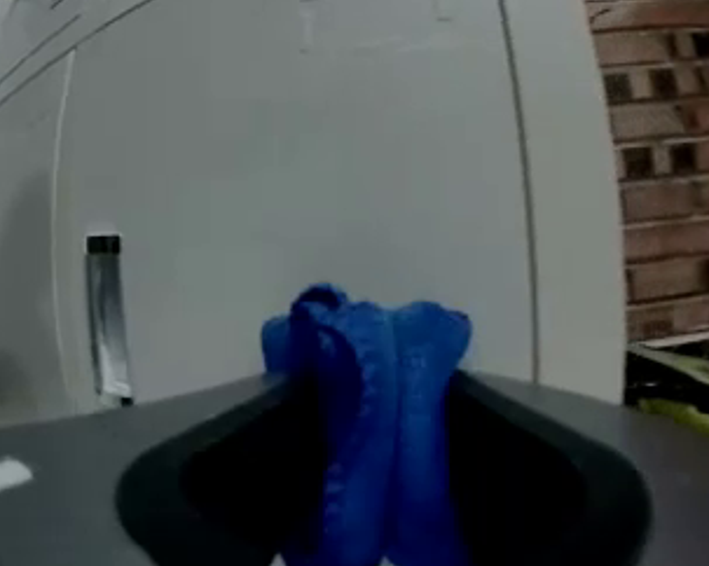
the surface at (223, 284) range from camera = 158 millimetres
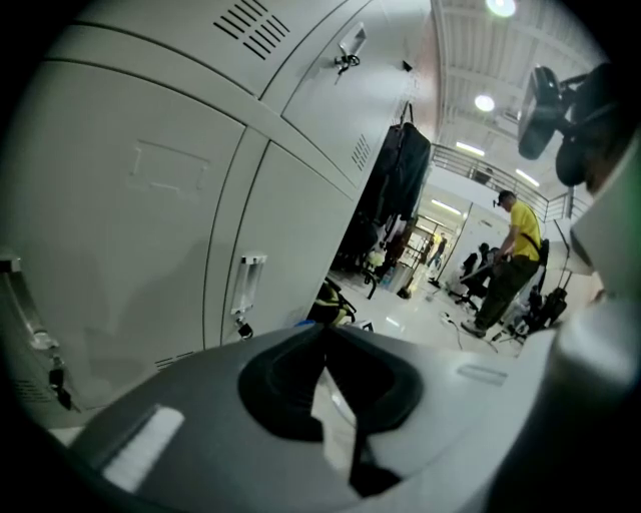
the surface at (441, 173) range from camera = 2781 millimetres
